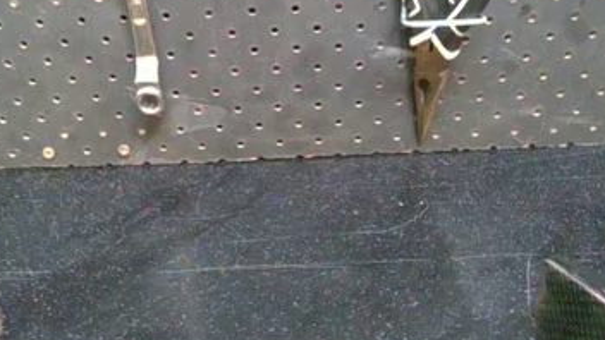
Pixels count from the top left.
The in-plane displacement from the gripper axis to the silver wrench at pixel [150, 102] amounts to 8 centimeters to the left and 9 centimeters down.
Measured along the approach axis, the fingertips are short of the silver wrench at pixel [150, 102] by 24 centimeters.
